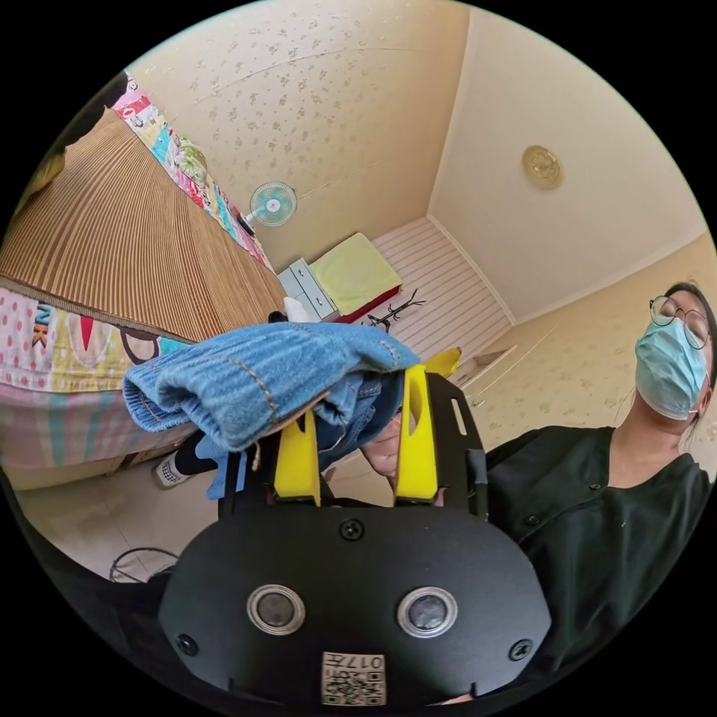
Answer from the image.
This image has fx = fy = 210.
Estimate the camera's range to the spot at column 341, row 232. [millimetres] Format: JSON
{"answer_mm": 3704}
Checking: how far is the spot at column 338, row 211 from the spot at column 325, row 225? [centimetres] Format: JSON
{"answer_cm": 34.6}
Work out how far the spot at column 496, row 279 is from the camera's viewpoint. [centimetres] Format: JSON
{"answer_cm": 388.2}
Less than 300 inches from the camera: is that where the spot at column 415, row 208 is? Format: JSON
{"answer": true}
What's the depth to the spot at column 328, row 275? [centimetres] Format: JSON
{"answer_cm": 388.9}
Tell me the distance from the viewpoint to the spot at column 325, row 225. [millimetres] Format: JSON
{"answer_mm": 3286}
